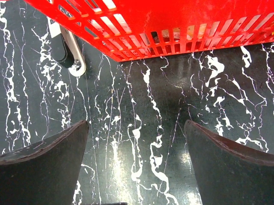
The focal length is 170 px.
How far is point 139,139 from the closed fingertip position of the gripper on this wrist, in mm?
168

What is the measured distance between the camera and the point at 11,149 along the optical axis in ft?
1.206

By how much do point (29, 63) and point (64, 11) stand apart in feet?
0.479

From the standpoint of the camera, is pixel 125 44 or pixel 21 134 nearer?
pixel 125 44

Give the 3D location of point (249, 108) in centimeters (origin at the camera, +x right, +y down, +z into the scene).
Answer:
(18.5, 0.6, 27.9)

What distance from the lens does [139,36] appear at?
0.742 ft

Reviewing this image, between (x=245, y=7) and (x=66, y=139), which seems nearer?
(x=66, y=139)

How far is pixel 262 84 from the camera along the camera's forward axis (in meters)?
0.280

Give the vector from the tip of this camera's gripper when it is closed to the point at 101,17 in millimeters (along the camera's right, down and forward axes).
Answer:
(-39, -115, 34)

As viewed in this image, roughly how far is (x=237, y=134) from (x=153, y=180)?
0.538 ft

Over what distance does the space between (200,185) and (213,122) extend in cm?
19.6

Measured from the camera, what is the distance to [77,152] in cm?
12.3

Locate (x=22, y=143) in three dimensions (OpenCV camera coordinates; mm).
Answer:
(-255, 86, 363)

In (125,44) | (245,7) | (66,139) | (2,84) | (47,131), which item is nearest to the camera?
(66,139)

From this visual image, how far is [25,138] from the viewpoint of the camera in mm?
363

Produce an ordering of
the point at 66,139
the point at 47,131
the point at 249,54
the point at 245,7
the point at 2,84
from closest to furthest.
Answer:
the point at 66,139 < the point at 245,7 < the point at 249,54 < the point at 47,131 < the point at 2,84

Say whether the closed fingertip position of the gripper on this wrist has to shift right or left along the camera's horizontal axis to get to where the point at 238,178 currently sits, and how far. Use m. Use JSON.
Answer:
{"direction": "right", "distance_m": 0.044}

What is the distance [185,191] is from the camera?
282mm

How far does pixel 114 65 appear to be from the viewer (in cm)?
34.2

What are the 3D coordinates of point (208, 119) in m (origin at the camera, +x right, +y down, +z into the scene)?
(0.121, 0.025, 0.290)

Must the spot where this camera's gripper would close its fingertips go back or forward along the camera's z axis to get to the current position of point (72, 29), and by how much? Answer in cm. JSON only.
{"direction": "forward", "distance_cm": 4.5}

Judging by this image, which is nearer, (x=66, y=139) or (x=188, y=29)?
(x=66, y=139)

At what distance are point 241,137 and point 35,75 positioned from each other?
43.9 cm

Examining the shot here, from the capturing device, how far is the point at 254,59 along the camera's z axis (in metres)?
0.288

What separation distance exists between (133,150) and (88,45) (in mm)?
240

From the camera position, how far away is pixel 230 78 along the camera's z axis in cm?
29.2
